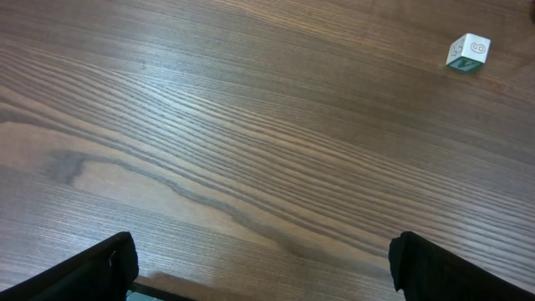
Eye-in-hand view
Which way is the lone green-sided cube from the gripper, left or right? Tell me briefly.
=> Right!
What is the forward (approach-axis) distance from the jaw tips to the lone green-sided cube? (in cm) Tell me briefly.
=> It's 26.5 cm.
